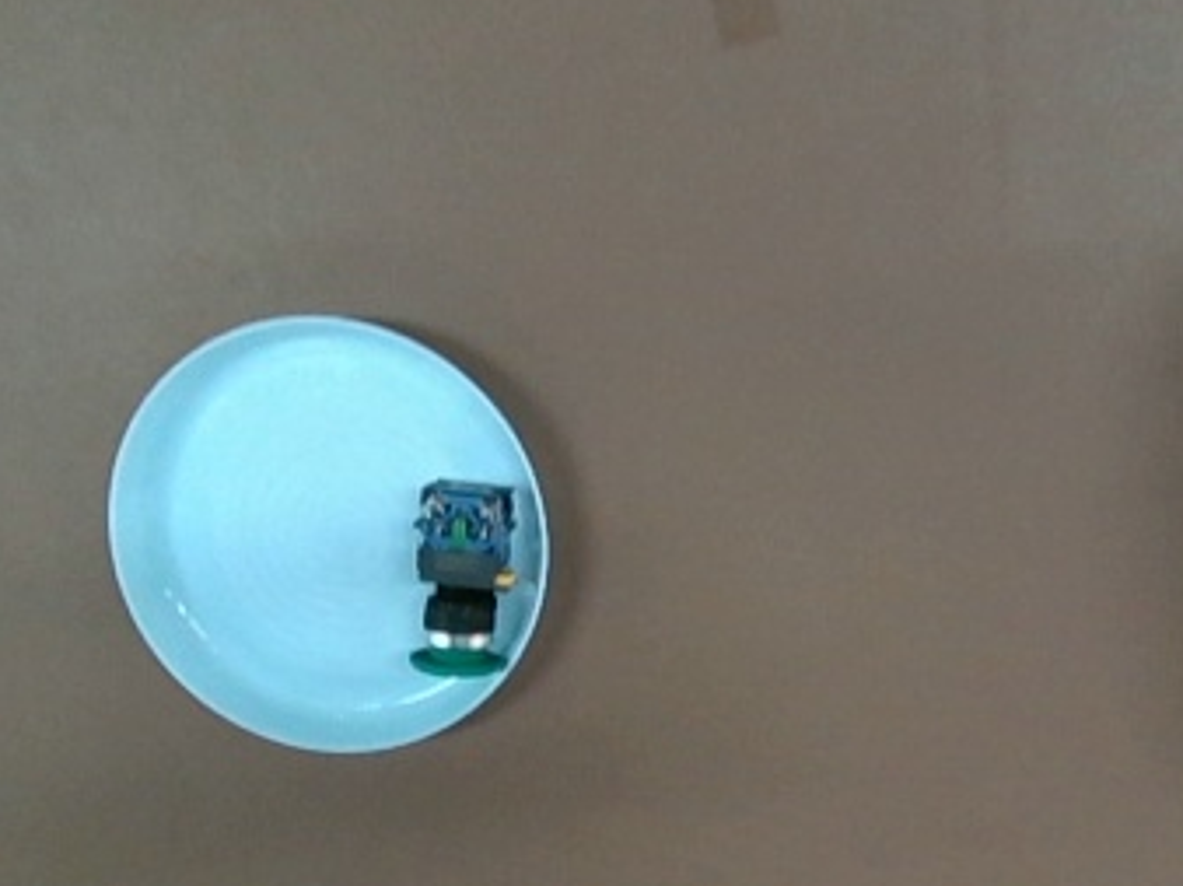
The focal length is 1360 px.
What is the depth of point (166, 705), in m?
0.600
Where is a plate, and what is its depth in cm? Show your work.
Pixel: (278, 457)
Edges: (329, 316), (329, 751)
Apparent size = 751 - 316 = 435 px
True size ~ 18.4 cm
Distance = focal length * true size / apparent size = 1360 * 18.4 / 435 = 57.5 cm
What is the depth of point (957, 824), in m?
0.597
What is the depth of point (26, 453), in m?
0.578
